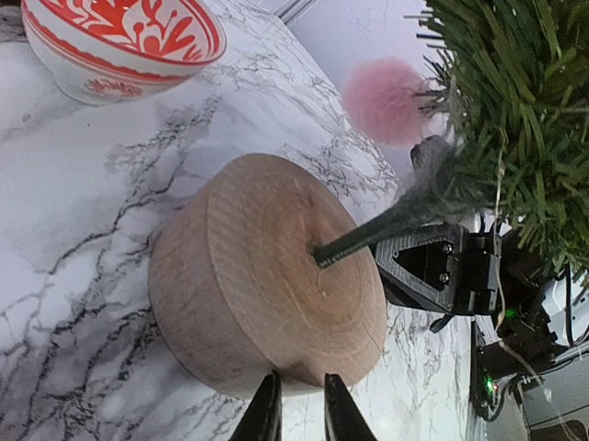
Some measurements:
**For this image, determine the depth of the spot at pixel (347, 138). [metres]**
0.416

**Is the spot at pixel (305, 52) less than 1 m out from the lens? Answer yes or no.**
yes

